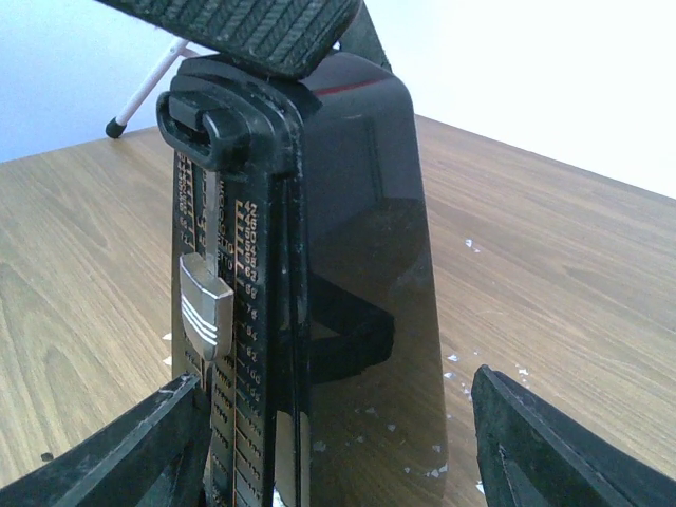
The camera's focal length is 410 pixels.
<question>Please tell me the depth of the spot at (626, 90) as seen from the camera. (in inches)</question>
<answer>18.6 inches.</answer>
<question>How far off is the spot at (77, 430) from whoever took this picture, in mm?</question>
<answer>Around 220 millimetres.</answer>
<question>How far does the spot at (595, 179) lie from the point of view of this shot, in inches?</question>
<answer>19.5 inches.</answer>
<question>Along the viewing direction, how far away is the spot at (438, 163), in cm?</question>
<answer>About 51.5 centimetres.</answer>
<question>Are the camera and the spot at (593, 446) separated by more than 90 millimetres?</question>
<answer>No</answer>
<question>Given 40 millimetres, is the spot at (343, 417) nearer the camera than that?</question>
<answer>No</answer>
